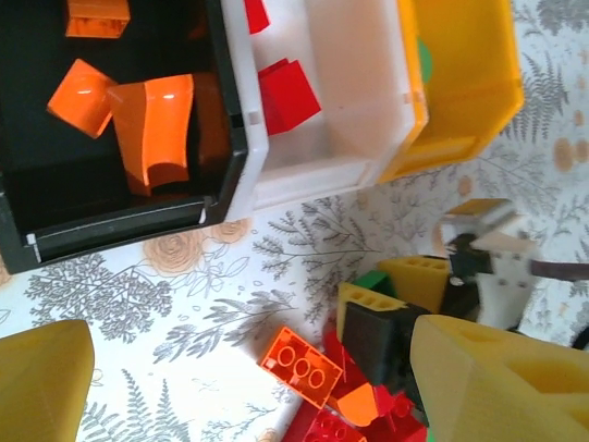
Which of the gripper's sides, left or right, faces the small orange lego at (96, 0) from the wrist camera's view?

left

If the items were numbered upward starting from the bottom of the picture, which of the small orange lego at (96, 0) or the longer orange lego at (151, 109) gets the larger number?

the small orange lego

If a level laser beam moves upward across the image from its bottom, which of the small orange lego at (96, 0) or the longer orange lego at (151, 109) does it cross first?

the longer orange lego

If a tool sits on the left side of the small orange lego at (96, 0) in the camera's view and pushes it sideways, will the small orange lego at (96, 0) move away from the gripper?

no

